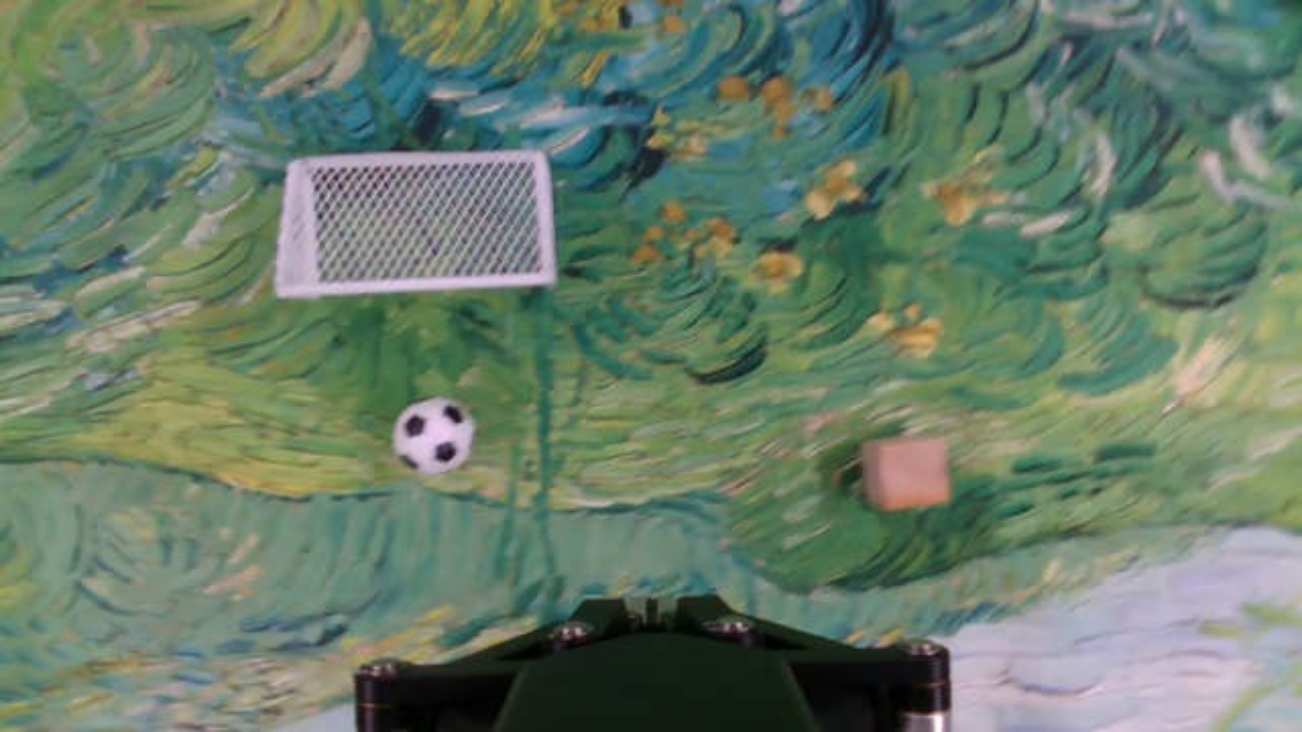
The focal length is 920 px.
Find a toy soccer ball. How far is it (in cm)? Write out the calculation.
Position in the image: (436, 425)
Edge pixels: (393, 436), (472, 436)
Size in the image = 472 - 393 = 79 px
Actual size ≈ 3.5 cm
Depth = focal length × actual size / size in the image = 920 × 3.5 / 79 = 40.8 cm
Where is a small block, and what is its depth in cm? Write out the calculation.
Position in the image: (906, 464)
Edge pixels: (863, 478), (946, 469)
Size in the image = √((946 - 863)² + (478 - 469)²) = 83 px
Actual size ≈ 3.9 cm
Depth = focal length × actual size / size in the image = 920 × 3.9 / 83 = 43.2 cm
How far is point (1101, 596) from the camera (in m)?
0.47
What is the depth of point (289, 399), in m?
0.44
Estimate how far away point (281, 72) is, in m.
0.43
